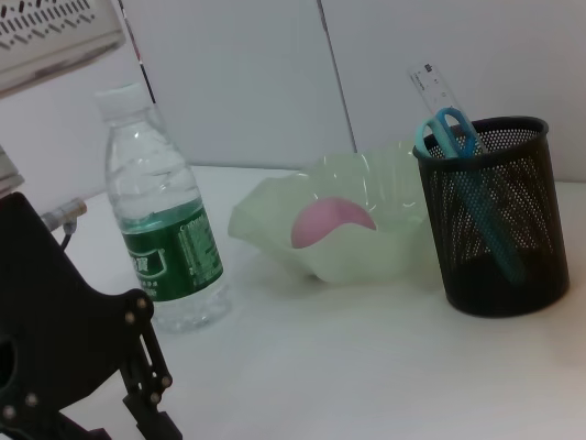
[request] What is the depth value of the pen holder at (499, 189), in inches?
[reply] 15.1 in
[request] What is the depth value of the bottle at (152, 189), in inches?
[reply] 18.1 in
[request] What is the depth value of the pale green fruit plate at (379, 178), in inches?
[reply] 24.9 in
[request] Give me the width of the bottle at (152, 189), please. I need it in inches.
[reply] 2.3 in
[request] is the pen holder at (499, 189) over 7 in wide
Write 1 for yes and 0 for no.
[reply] 0
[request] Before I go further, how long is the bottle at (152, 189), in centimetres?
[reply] 17.6 cm
